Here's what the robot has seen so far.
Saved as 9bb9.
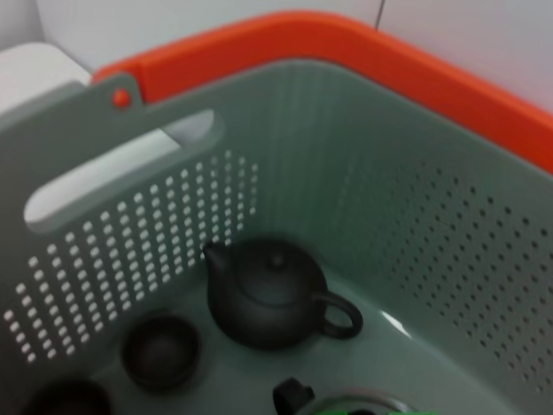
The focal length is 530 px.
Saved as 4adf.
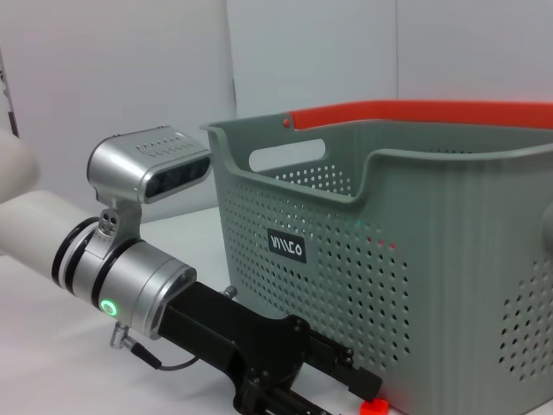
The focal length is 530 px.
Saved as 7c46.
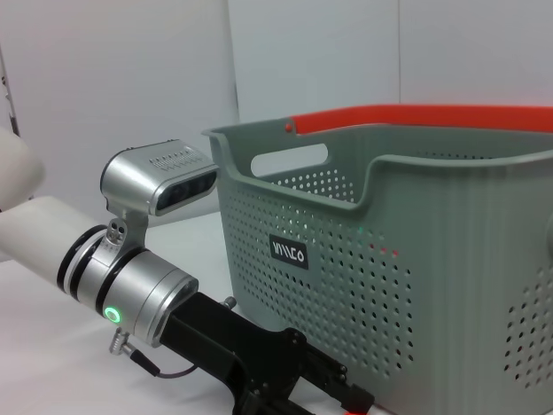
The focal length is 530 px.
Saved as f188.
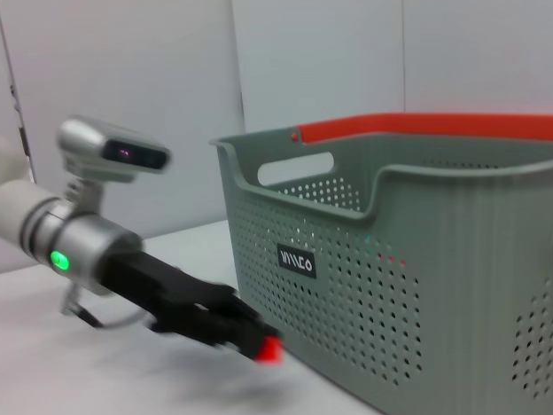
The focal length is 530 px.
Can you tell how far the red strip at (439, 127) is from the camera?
61.5 cm
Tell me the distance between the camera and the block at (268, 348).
41.2 cm
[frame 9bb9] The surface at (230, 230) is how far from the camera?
36.4 cm
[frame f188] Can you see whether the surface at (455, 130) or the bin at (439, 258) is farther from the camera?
The surface at (455, 130)
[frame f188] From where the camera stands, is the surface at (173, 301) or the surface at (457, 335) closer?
The surface at (457, 335)
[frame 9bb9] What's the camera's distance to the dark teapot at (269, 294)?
34.2 cm
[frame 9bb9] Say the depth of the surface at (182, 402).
34.2 cm
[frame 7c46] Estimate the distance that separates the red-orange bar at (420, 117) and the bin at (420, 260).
33.2 cm
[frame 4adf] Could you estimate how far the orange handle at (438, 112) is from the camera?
60.6 cm
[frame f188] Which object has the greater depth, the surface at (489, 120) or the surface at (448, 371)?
The surface at (489, 120)
